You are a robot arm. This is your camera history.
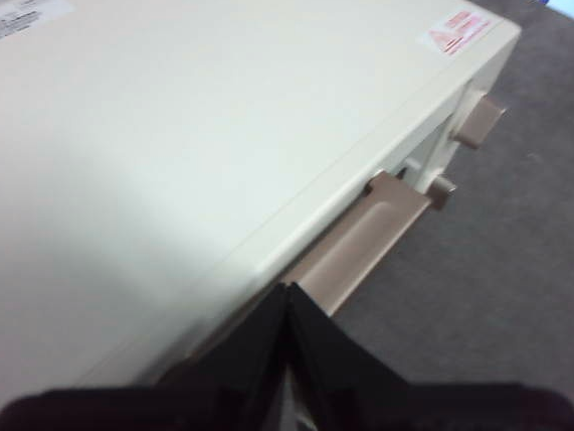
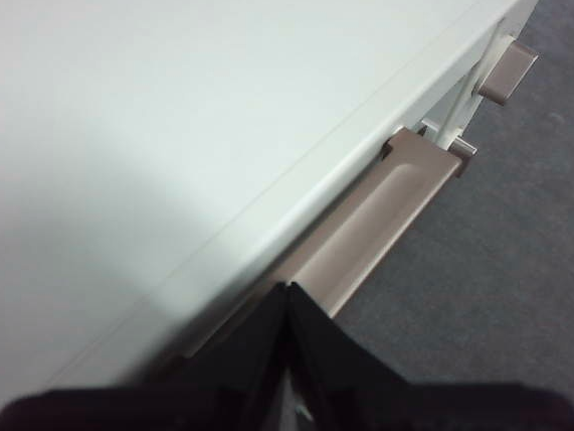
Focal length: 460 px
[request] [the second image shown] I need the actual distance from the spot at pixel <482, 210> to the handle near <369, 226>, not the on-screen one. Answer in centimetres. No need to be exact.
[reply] Looks like 28 centimeters.
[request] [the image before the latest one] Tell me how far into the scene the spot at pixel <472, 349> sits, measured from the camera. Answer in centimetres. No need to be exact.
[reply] It's about 37 centimeters away.
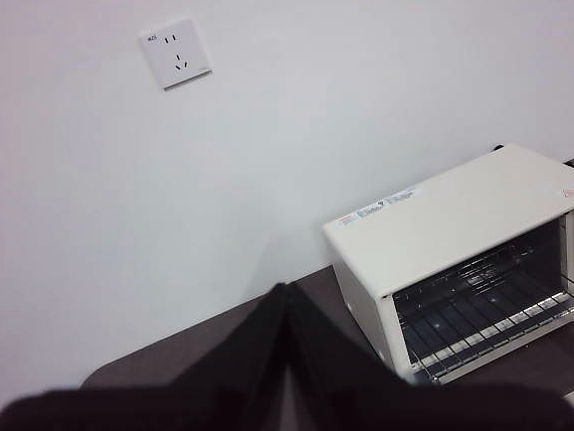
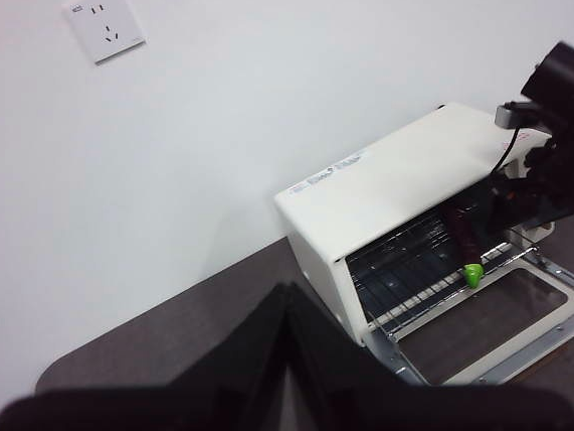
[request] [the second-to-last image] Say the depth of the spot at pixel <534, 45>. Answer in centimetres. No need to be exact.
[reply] Roughly 90 centimeters from the viewpoint.
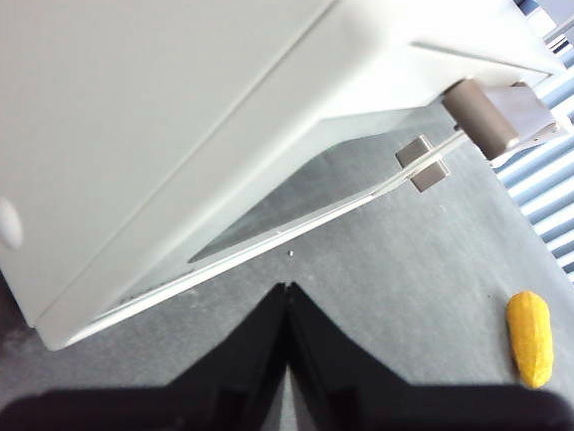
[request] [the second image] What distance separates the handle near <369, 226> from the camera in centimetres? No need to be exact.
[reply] The handle near <369, 226> sits about 16 centimeters away.
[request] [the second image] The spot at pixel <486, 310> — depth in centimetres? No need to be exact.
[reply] Maybe 35 centimeters.
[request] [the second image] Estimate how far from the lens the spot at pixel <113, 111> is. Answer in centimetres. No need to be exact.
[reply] Somewhere near 16 centimeters.
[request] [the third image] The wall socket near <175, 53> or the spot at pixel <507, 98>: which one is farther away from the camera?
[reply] The spot at pixel <507, 98>, by depth.
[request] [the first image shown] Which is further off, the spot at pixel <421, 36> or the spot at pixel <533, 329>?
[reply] That's the spot at pixel <533, 329>.
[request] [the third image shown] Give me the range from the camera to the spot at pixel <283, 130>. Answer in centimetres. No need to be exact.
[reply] 84 centimeters or so.
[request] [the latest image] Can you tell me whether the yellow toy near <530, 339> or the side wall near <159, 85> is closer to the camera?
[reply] The closer one is the side wall.
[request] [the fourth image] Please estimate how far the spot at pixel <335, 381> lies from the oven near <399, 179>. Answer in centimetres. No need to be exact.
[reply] That's roughly 60 centimeters.
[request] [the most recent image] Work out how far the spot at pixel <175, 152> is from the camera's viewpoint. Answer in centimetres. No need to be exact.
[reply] That's 12 centimeters.
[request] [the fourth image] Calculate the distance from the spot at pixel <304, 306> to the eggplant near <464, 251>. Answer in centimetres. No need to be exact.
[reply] The distance is about 58 centimeters.
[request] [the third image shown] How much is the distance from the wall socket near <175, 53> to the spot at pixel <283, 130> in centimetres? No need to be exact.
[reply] Roughly 23 centimeters.
